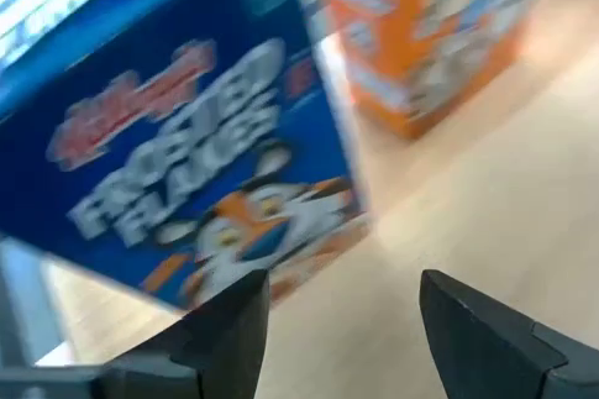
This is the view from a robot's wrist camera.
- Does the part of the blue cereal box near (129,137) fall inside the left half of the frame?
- Yes
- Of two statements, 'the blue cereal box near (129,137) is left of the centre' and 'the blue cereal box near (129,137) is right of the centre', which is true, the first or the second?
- The first
